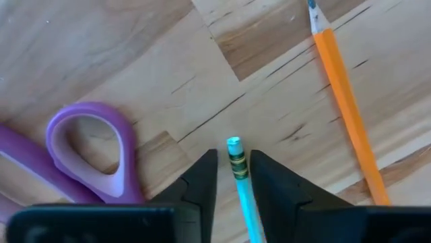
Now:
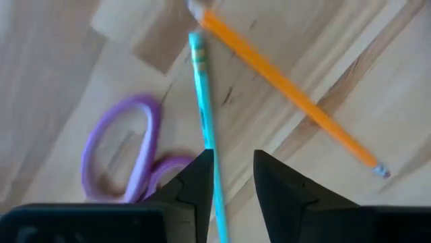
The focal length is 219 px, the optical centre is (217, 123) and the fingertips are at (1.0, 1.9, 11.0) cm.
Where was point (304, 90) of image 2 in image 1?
[375, 150]
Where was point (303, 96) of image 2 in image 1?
[371, 157]
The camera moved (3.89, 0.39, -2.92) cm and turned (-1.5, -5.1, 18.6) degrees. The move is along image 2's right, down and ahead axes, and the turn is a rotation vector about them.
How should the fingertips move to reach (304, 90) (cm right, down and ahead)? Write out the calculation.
In image 1: (375, 150)
Lens distortion: small
Corrected for the turn = (375, 150) rotated by (1.5, 5.1, -18.6) degrees = (406, 87)
Disparity in x = 406 - 304 = 102 px
Pixels from centre = 406 - 217 = 189 px
Depth = (focal length * move right - pixels from centre * move ahead) / disparity = (219 * 3.89 - 189 * (-2.92)) / 102 = (851.91 - (-551.88)) / 102 = 1403.79 / 102 = 13.8 cm
Right of the camera = (x - centre x) * depth / focal length = (304 - 217) * 13.8 / 219 = 5.5 cm
Down from the camera = (y - centre y) * depth / focal length = (90 - 123) * 13.8 / 219 = -2.1 cm
From the fingertips = (right, down, depth) - fingertips = (5.5, -2.1, 13.8) - (1.0, 1.9, 11.0) = (4.5, -4.0, 2.8) cm
Between the fingers? no
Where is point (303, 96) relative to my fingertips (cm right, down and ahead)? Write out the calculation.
In image 1: (371, 157)
Lens distortion: small
Corrected for the turn = (371, 157) rotated by (1.5, 5.1, -18.6) degrees = (404, 96)
Disparity in x = 404 - 303 = 101 px
Pixels from centre = 404 - 217 = 187 px
Depth = (focal length * move right - pixels from centre * move ahead) / disparity = (219 * 3.89 - 187 * (-2.92)) / 101 = (851.91 - (-546.04)) / 101 = 1397.95 / 101 = 13.8 cm
Right of the camera = (x - centre x) * depth / focal length = (303 - 217) * 13.8 / 219 = 5.4 cm
Down from the camera = (y - centre y) * depth / focal length = (96 - 123) * 13.8 / 219 = -1.7 cm
From the fingertips = (right, down, depth) - fingertips = (5.4, -1.7, 13.8) - (1.0, 1.9, 11.0) = (4.4, -3.6, 2.8) cm
Between the fingers? no
